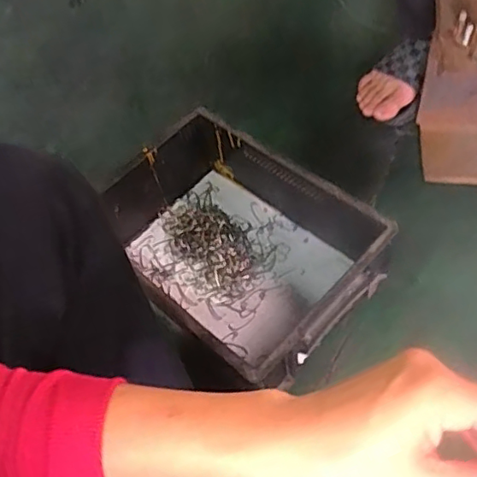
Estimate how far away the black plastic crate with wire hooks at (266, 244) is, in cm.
74.5
